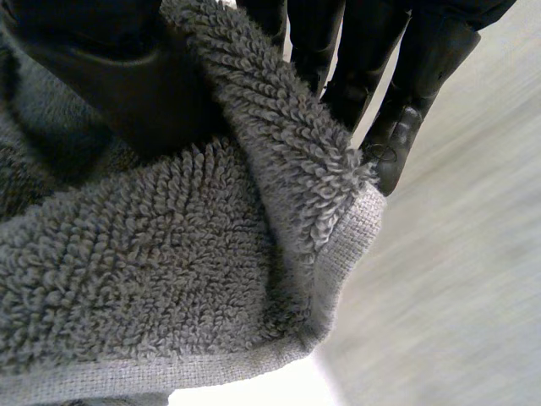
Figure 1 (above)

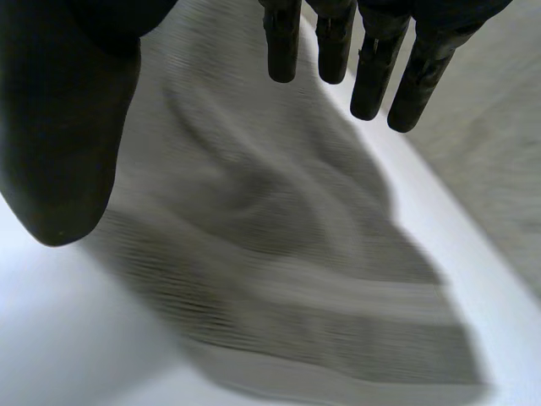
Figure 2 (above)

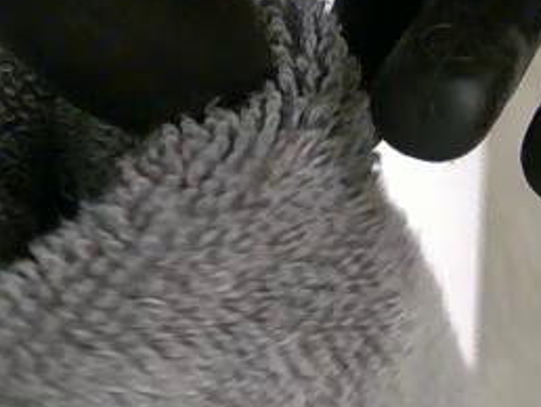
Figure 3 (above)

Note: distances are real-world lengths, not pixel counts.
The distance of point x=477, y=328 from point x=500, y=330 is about 2 cm.
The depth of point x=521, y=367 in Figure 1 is 48 cm.
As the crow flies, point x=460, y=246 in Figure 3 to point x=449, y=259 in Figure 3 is 3 cm.
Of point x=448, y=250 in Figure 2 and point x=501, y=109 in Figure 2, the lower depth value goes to point x=448, y=250 in Figure 2.
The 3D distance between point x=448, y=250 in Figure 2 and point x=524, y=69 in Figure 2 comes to 34 cm.
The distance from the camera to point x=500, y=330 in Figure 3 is 69 cm.
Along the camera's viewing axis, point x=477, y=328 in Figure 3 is 70 cm out.
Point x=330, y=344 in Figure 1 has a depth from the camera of 62 cm.
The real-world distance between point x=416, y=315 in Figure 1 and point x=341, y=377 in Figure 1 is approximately 18 cm.
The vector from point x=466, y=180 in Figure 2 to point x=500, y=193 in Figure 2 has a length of 6 cm.
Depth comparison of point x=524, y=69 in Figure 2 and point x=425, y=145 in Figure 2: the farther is point x=425, y=145 in Figure 2.
